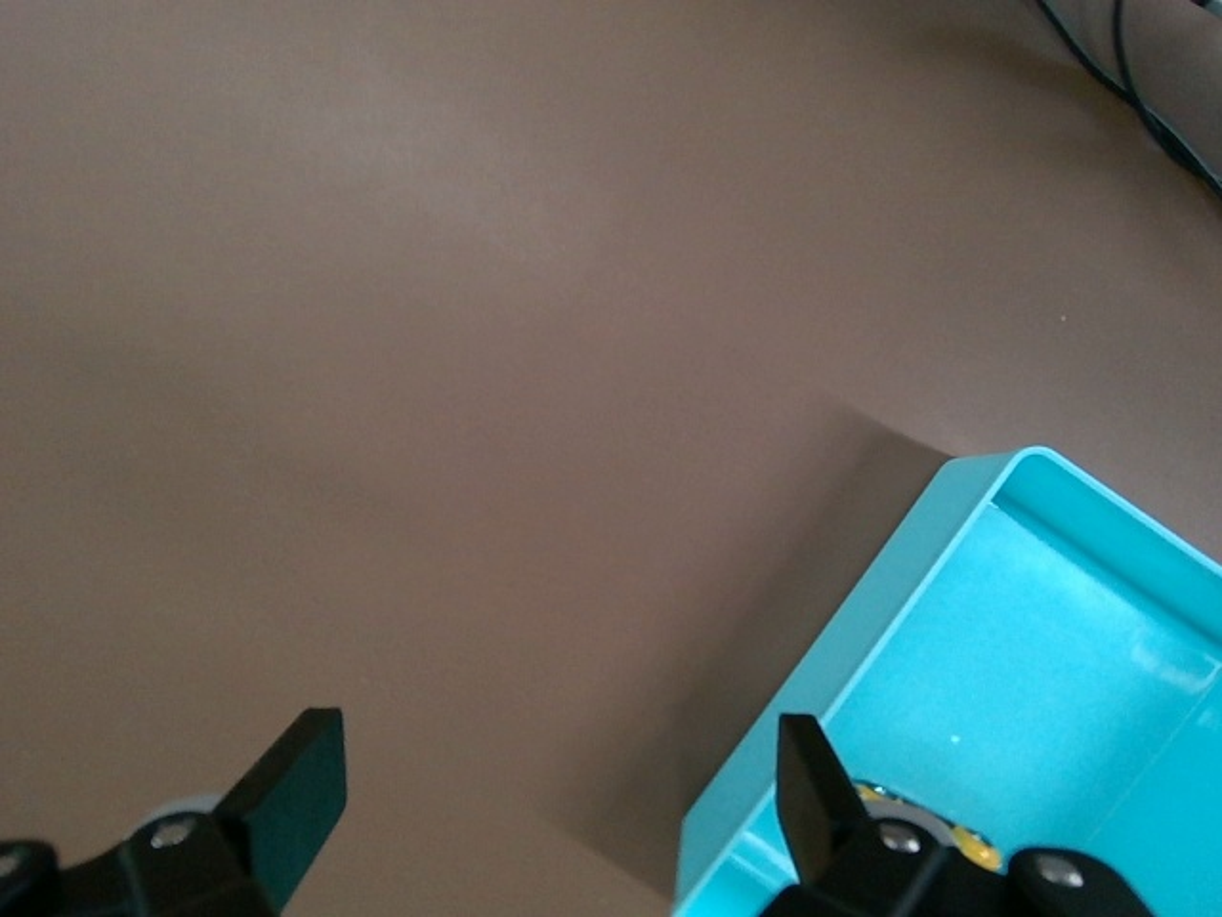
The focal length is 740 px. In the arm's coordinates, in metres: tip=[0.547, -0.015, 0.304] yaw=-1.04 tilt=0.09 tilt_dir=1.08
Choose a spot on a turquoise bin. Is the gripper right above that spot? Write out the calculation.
Turquoise bin: pixel (1016, 667)
Where the gripper would land: (617, 536)
Error right in the picture ≈ 0.252 m
Error up in the picture ≈ -0.086 m
Picture right, in the arm's axes = (cos(yaw), sin(yaw)) = (cos(-1.04), sin(-1.04)) = (0.506, -0.862)
Picture up, in the arm's axes = (-sin(yaw), cos(yaw)) = (0.862, 0.506)
Move = error right × picture right + error up × picture up = 0.252 × (0.506, -0.862) + (-0.086) × (0.862, 0.506) = (0.053, -0.261) m
Target = tip + move = (0.547, -0.015) + (0.053, -0.261) = (0.600, -0.276) m
Length of the move = √(0.053² + (-0.261)²) = 0.266 m
Lined up (within 0.02 m)? 0.266 ≥ 0.02, so no
